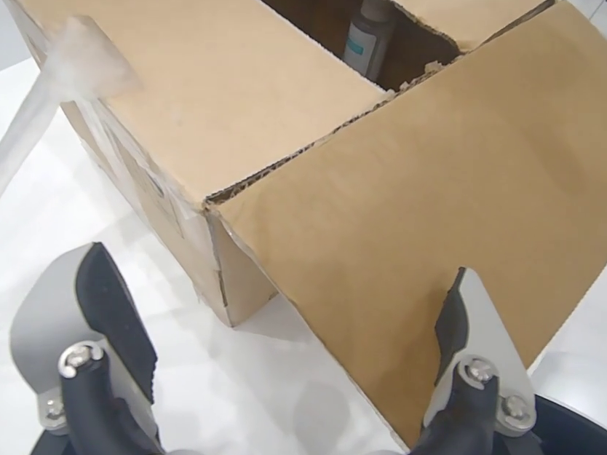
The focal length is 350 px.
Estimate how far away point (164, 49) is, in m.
0.169
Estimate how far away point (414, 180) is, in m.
0.148
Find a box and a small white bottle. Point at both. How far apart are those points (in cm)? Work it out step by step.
Box: pixel (509, 144), depth: about 16.6 cm
Small white bottle: pixel (373, 24), depth: about 30.1 cm
Gap across the image: about 15.3 cm
Depth gap = 30.1 - 16.6 = 13.5 cm
Total distance = sqrt(gap across the image^2 + depth gap^2) = sqrt(15.3^2 + 13.5^2) = 20.4 cm
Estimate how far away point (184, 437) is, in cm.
23.3
